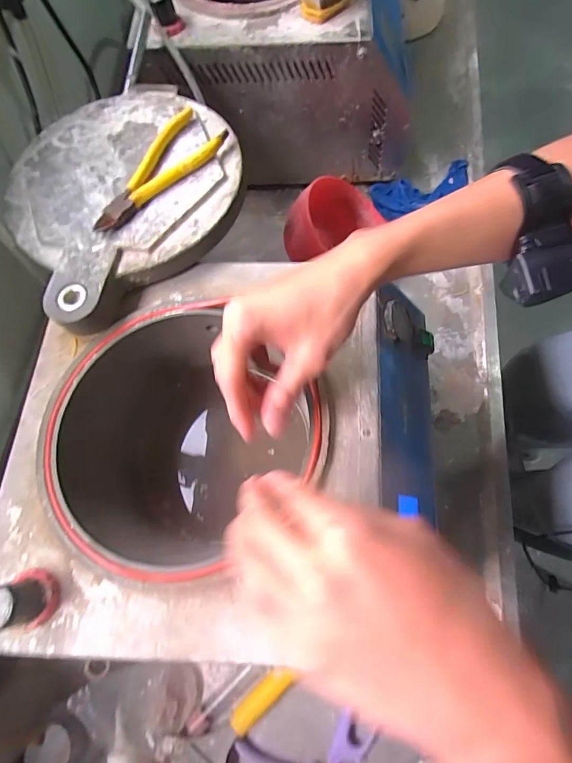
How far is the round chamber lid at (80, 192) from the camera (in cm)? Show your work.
Edges: (32, 259), (225, 120)
Physical size across the line of sight ≈ 22.8 cm
Size in pixels = √((225 - 32)² + (259 - 120)²) = 238 px
Focal length ≈ 410 px
Depth = focal length × physical size / size in pixels = 410 × 22.8 / 238 = 39.3 cm
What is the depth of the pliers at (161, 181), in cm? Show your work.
Edges: (191, 107), (101, 232)
Physical size across the line of sight ≈ 14.2 cm
Size in pixels = √((191 - 101)² + (232 - 107)²) = 154 px
Depth = focal length × physical size / size in pixels = 410 × 14.2 / 154 = 37.8 cm
